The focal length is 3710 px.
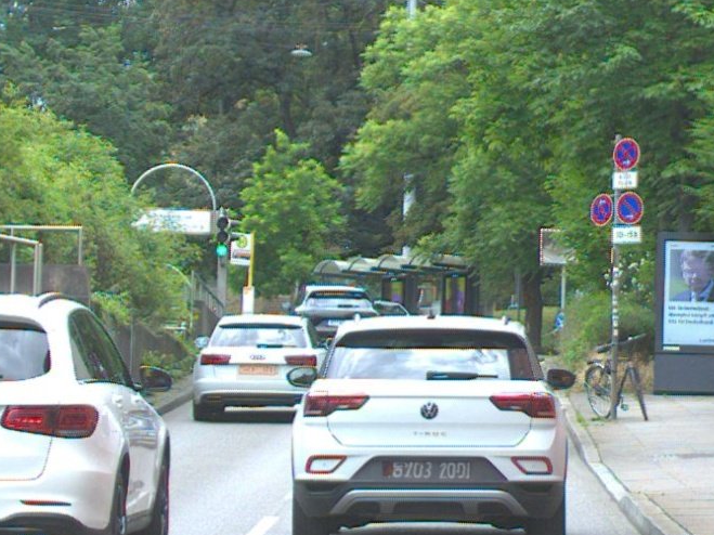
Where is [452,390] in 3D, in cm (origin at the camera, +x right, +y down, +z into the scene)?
(58, 75, 2273)

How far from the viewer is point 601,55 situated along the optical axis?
6644cm

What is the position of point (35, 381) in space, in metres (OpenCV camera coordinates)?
(-1.60, 0.57, 18.51)

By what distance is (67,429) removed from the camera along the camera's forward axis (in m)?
18.4

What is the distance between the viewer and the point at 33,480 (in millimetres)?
18350

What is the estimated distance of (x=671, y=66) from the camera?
60012 millimetres

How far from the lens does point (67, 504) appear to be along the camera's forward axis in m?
18.4

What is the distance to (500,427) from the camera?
2273 cm

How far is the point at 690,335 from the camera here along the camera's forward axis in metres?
59.4

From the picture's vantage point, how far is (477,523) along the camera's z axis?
23.3 meters

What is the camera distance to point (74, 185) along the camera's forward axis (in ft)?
163
